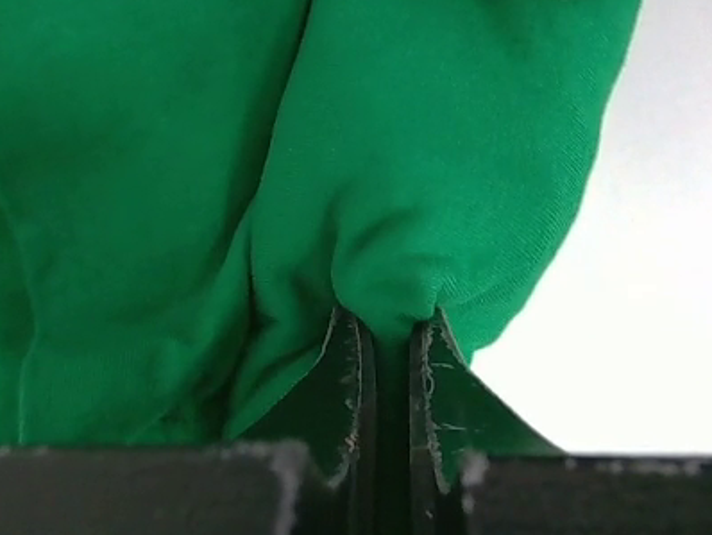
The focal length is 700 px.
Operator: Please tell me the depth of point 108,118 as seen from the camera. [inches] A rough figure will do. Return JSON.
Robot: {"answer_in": 5}
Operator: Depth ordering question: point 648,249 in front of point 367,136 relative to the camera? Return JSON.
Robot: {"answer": false}
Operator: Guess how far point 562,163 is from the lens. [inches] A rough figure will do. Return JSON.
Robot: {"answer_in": 5}
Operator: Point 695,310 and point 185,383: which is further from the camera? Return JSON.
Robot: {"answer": "point 695,310"}
